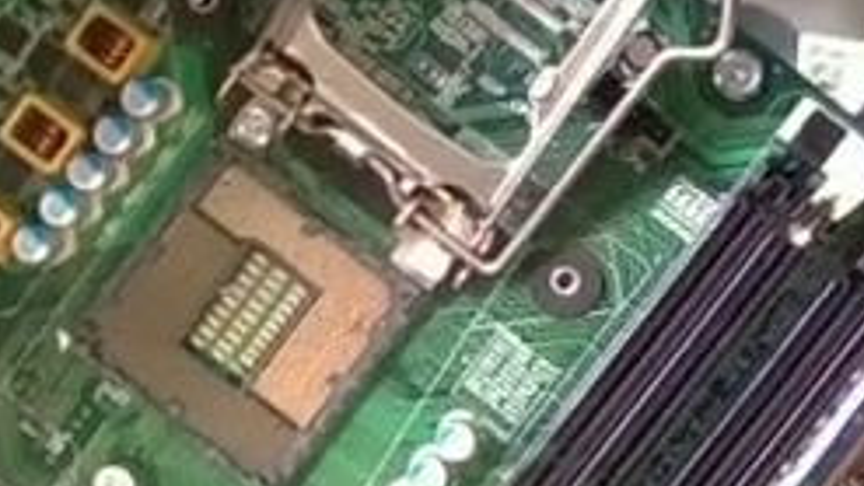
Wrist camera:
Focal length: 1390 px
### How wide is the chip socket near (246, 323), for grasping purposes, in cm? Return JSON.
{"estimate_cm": 3.9}

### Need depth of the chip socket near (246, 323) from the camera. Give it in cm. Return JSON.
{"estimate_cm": 22.8}

